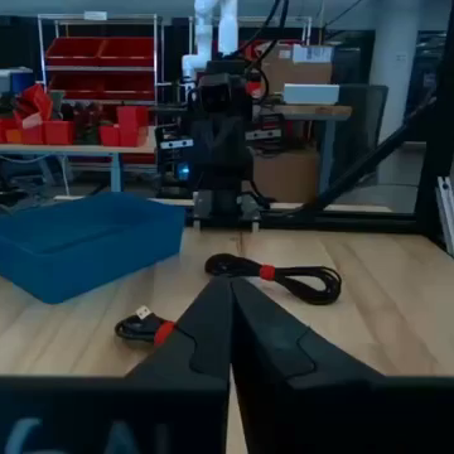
The lateral move that lines the hand up with the blue bin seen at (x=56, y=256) is 17.4 cm to the left.
Moving straight along its axis, the tool tip reaches the level of the blue bin after 33.6 cm.
